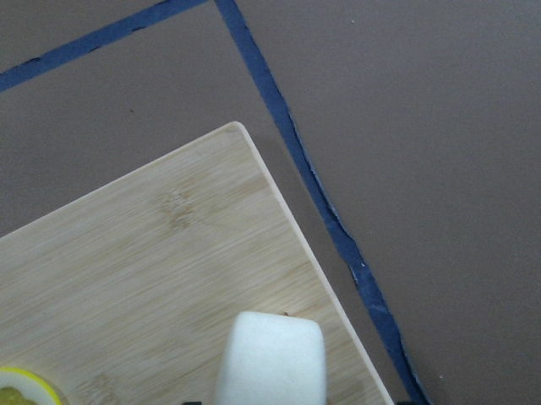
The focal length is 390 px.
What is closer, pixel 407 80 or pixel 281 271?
pixel 281 271

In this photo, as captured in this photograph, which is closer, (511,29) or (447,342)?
(447,342)

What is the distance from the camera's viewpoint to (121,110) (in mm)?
195

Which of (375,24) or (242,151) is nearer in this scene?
(242,151)

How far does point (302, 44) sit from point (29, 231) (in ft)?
0.511

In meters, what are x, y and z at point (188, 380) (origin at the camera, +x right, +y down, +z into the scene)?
(-0.034, 0.073, 0.162)

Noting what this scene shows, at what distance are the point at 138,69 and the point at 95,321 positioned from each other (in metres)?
0.122

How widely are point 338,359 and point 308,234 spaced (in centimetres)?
5.5

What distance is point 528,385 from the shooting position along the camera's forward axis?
0.175 m

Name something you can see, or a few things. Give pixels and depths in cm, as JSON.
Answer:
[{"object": "bun", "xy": [271, 363], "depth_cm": 12.8}]

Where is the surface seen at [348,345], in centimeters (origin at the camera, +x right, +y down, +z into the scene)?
(3.2, 5.9, 16.4)

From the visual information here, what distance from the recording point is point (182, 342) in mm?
165

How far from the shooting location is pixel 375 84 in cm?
19.6

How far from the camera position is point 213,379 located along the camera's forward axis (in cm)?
16.2

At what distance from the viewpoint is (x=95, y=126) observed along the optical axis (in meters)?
0.194

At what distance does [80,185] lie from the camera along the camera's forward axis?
19.0cm

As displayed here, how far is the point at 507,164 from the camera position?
0.621 ft

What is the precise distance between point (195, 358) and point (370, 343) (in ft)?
0.255
